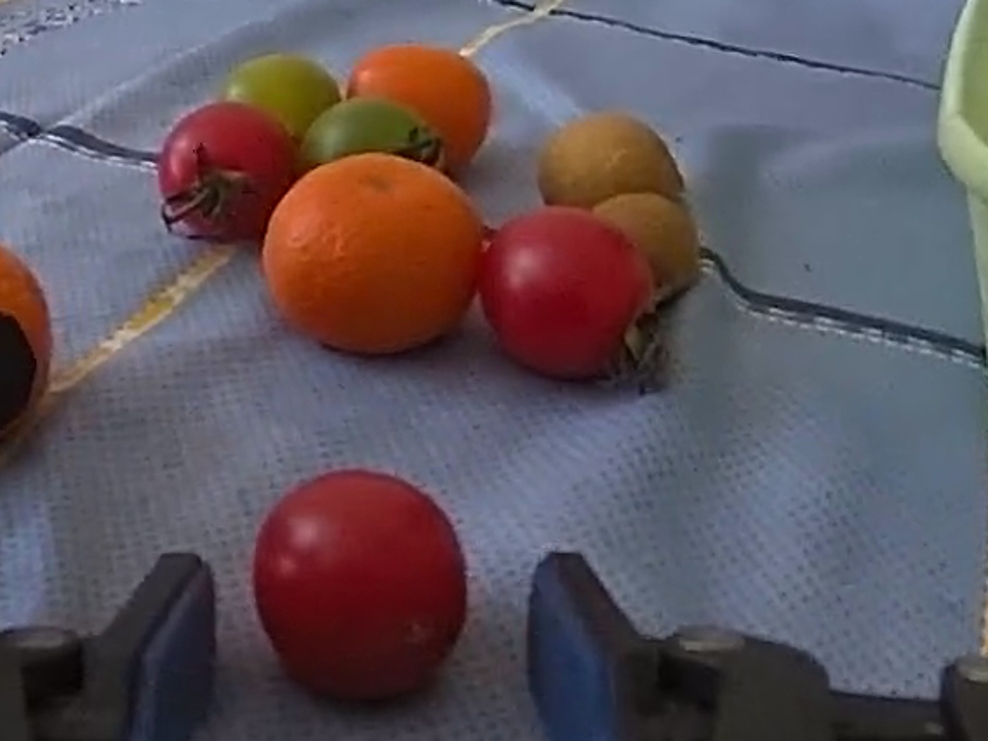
versus the red tomato at column 360, row 587, the small orange at column 439, row 84 in camera depth: farther
Toward the small orange at column 439, row 84, the red tomato at column 360, row 587 must move in the image in this vertical direction: up.
